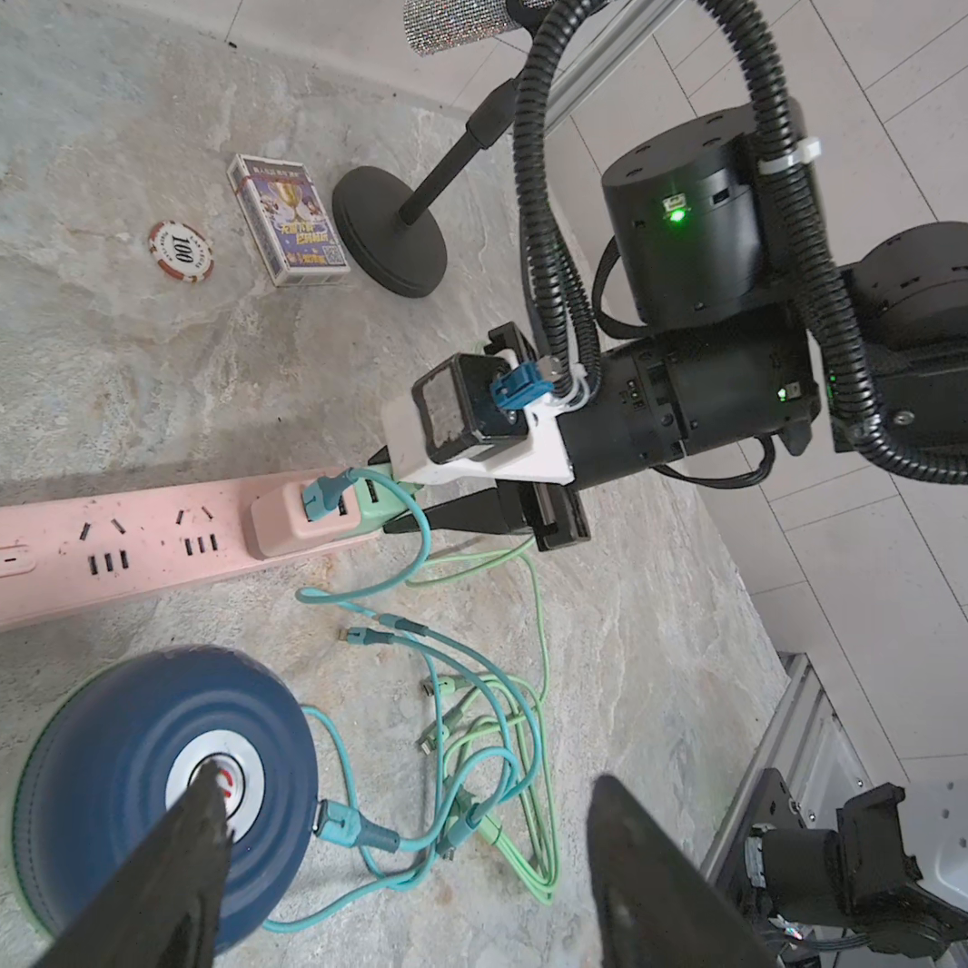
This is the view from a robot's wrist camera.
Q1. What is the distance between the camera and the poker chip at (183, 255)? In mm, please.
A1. about 374 millimeters

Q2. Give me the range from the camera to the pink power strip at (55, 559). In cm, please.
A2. about 24.7 centimeters

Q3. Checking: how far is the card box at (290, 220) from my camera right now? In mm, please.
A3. about 423 millimeters

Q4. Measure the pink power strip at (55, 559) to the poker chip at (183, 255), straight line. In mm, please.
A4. about 199 millimeters

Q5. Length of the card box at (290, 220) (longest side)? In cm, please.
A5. about 9.3 centimeters

